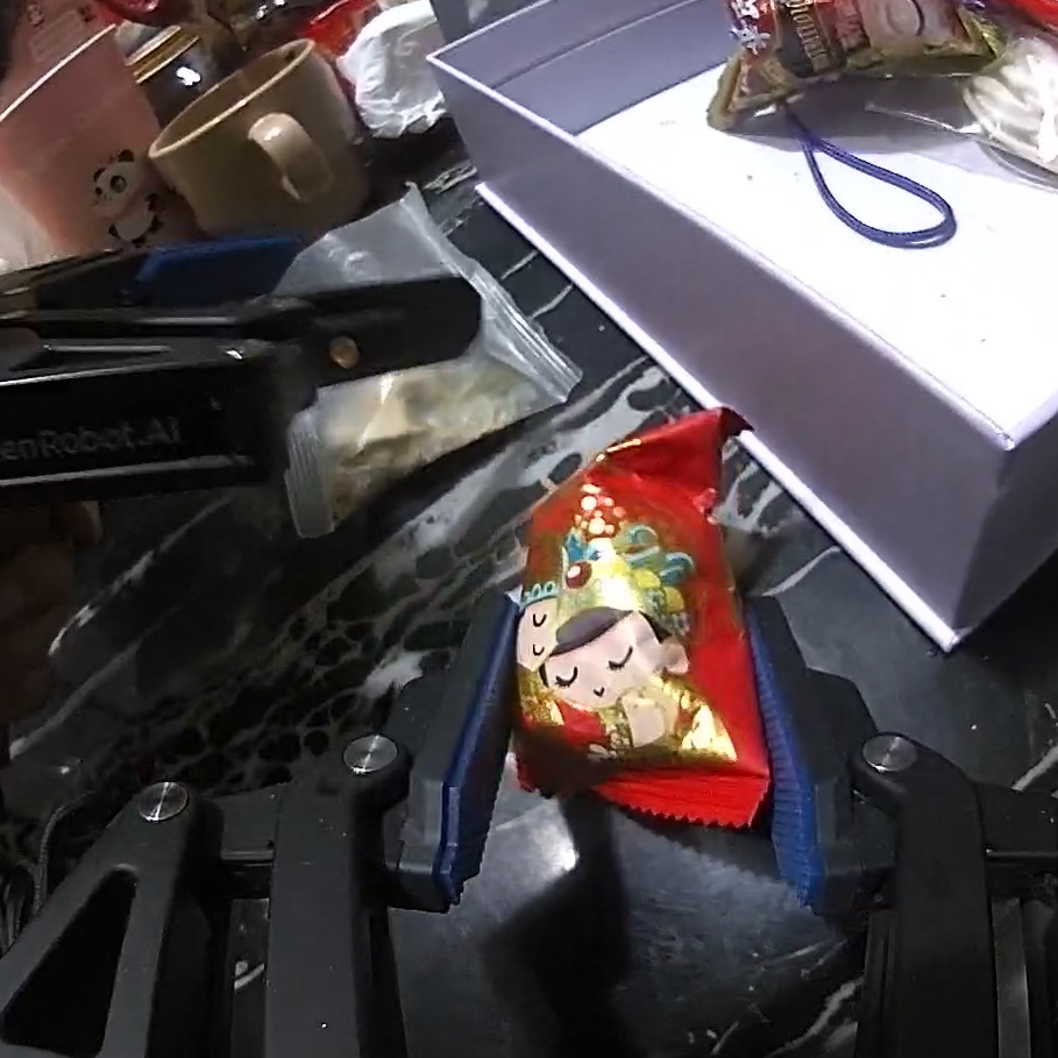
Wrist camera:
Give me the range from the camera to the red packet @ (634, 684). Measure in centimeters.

Around 9.2cm

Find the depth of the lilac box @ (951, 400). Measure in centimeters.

Around 7.8cm

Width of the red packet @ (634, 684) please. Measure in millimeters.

Around 33mm

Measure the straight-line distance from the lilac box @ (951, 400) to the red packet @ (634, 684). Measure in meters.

Around 0.054m

